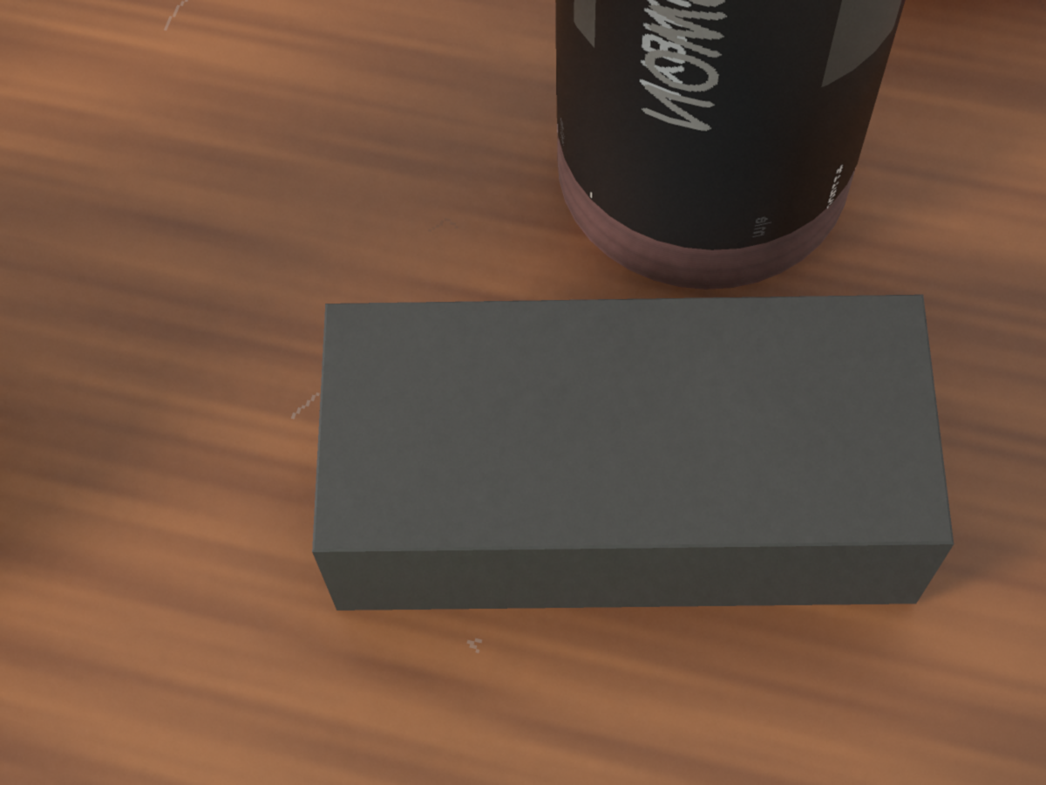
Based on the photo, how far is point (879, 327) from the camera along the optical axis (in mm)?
271

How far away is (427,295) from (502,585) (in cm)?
6.5

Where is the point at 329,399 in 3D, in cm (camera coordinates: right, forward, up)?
(-3.2, 26.8, -0.1)

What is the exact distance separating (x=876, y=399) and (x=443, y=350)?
0.234 ft

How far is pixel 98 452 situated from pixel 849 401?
13.5 cm

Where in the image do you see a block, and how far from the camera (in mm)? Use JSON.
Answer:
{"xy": [628, 453], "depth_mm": 262}

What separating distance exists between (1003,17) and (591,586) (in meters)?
0.153

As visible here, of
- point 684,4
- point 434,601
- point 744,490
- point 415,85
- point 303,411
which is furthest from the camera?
point 415,85

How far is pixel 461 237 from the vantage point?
316 millimetres

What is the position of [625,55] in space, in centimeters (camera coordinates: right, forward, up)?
(1.6, 25.4, 5.2)

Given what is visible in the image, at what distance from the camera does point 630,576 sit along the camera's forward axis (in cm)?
26.8

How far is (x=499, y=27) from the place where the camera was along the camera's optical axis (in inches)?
13.27

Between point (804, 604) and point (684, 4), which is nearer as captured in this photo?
point (684, 4)

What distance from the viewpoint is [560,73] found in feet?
0.936

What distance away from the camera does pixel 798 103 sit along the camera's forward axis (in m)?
0.258

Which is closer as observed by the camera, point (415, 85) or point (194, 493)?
point (194, 493)

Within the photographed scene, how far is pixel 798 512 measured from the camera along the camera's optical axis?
0.257 metres

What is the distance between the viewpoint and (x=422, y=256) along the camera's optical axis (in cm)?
31.4
